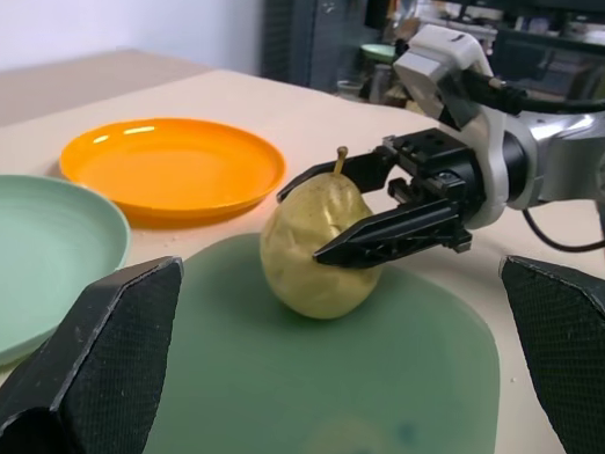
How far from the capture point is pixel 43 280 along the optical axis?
0.274 m

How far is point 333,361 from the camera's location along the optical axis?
0.246m

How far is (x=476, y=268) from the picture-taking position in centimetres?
34.0

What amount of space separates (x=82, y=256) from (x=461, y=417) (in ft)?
0.805

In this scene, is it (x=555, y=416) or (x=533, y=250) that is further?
(x=533, y=250)

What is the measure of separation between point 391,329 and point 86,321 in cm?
22.8

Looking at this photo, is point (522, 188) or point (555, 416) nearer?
point (555, 416)

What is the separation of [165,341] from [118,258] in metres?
0.212

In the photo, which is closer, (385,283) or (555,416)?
(555,416)

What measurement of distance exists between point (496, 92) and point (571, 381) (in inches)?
7.27

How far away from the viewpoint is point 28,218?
1.059 ft

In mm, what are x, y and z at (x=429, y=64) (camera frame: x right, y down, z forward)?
(66, -85, 238)

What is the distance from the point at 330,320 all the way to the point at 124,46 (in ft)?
2.461

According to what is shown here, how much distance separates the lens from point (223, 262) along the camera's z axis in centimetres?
31.2

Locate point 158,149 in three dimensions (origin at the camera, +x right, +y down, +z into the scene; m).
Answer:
(-0.145, -0.078, 0.461)

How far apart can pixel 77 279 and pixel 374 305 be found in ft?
0.606

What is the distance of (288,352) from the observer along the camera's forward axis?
24.7cm

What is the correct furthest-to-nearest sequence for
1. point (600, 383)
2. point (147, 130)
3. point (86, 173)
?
point (147, 130) → point (86, 173) → point (600, 383)

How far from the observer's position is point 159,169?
0.424 m

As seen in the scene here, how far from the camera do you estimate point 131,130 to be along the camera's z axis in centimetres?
46.5

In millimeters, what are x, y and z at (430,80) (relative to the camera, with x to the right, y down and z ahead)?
(66, -76, 236)

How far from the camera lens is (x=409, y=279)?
31.8 centimetres

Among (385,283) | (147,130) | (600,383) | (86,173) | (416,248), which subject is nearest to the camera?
(600,383)
